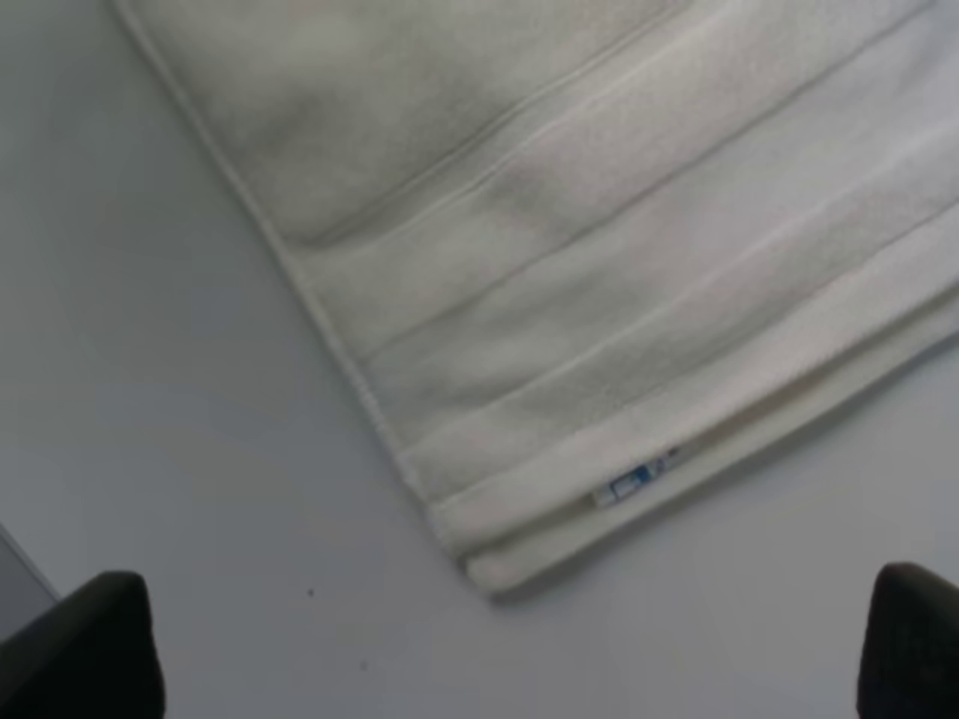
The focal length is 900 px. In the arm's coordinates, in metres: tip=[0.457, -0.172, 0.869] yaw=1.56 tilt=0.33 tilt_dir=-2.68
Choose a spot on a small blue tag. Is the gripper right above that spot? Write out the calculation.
Small blue tag: at (628, 483)
Where the gripper would land: (568, 423)
Gap right in the image ≈ 0.017 m
Gap up in the image ≈ -0.017 m
Image right, in the arm's axes = (cos(yaw), sin(yaw)) = (cos(1.56), sin(1.56)) = (0.011, 1.000)
Image up, in the arm's axes = (-sin(yaw), cos(yaw)) = (-1.000, 0.011)
Move = gap right · image right + gap up · image up = 0.017 · (0.011, 1.000) + (-0.017) · (-1.000, 0.011) = (0.017, 0.017) m
New position = tip + move = (0.457, -0.172) + (0.017, 0.017) = (0.474, -0.155) m
Length of the move = √(0.017² + 0.017²) = 0.024 m
Lined up (within 0.02 m)? 0.024 ≥ 0.02, so no
